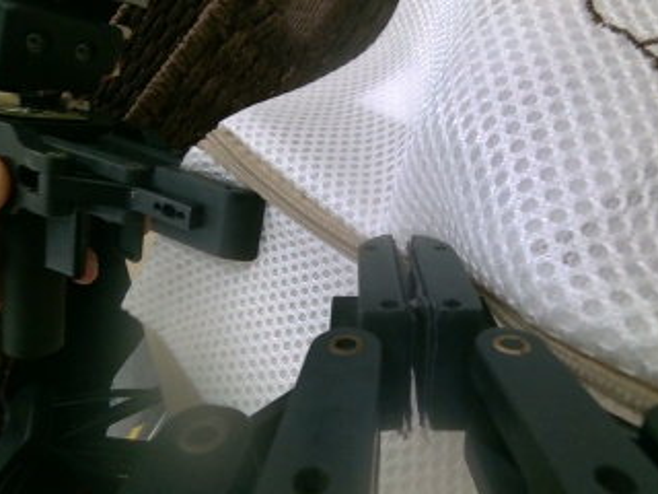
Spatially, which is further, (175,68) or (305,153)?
(175,68)

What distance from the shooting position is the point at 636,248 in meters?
0.074

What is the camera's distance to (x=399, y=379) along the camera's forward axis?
0.076m

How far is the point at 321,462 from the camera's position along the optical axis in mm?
48

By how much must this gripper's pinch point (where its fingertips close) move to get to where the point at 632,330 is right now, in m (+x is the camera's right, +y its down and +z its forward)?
(0.033, 0.008, -0.041)

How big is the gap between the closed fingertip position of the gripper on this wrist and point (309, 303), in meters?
0.034

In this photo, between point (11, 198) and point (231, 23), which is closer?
point (11, 198)

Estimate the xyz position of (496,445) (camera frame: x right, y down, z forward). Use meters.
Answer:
(0.024, 0.029, 0.063)

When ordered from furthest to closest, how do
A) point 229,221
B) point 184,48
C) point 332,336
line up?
point 184,48 → point 229,221 → point 332,336

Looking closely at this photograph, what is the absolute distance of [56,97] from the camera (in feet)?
0.613

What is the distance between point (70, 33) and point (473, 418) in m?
0.194

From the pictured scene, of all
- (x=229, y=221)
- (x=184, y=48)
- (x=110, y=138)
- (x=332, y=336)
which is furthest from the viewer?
(x=184, y=48)

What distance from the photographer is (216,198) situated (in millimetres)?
142

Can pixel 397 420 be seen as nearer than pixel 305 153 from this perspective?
Yes

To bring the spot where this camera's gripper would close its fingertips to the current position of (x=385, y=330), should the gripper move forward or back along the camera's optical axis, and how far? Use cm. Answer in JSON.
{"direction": "back", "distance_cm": 3.7}

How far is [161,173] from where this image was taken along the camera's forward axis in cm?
15.1

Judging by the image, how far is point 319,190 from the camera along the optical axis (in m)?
0.134

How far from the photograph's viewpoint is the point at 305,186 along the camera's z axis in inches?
5.49

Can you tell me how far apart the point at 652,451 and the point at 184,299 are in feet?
0.483

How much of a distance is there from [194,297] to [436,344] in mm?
112

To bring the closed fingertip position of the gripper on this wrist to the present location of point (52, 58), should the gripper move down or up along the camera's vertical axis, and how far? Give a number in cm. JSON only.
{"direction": "up", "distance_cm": 7.8}

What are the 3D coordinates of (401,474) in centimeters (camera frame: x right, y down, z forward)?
(1.9, 5.8, 11.2)

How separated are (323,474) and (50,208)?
0.456 feet

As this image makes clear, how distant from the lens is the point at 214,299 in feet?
0.524

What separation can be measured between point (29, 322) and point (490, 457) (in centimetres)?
21.4

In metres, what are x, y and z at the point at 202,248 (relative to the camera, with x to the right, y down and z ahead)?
(-0.041, 0.000, 0.148)
